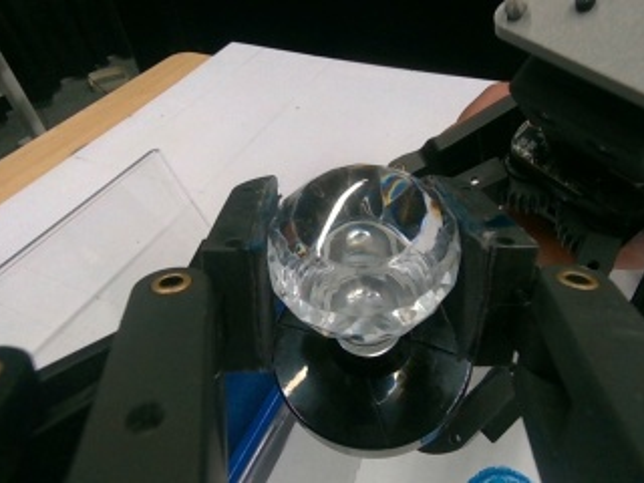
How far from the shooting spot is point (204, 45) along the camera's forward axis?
1.14 metres

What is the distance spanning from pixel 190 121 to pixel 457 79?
0.30 meters

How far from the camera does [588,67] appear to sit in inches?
3.63

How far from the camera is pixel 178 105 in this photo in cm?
47.7

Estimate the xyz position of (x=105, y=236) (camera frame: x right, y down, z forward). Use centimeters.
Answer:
(-11.4, -0.3, 23.1)

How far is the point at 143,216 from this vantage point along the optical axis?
0.816 feet

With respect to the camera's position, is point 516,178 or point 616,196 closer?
point 616,196

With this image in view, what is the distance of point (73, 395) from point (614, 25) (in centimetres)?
12.7

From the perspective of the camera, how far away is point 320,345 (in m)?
0.10

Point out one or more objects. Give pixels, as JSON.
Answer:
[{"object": "faceted clear glass knob", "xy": [363, 250]}]

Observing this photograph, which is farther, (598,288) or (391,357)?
(391,357)

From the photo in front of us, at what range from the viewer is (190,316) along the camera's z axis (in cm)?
6.9

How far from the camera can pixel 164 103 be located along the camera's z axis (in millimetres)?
481

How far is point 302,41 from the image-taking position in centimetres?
93.2

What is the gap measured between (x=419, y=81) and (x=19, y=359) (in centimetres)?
49.6

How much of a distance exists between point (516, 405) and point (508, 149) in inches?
3.64

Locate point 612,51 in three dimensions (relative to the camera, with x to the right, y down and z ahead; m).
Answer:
(0.062, -0.041, 0.091)

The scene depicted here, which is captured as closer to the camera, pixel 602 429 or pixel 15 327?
pixel 602 429
